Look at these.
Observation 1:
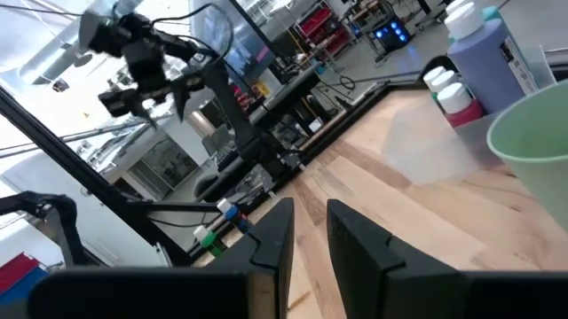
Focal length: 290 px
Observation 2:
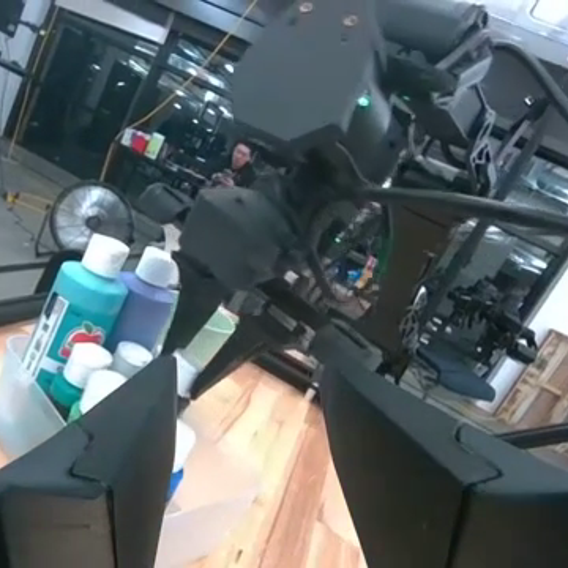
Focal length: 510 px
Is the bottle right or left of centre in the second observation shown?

left

